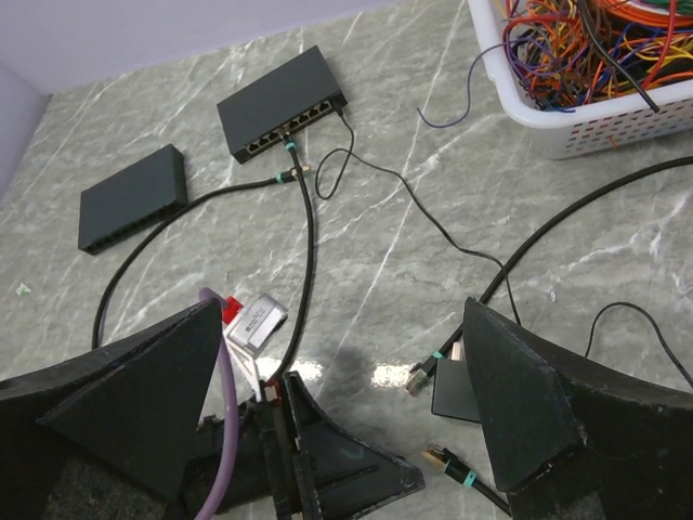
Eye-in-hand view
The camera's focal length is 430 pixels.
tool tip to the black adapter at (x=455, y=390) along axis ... 5.0 cm.
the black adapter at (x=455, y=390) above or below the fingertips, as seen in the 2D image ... Below.
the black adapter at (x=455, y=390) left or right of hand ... Right.
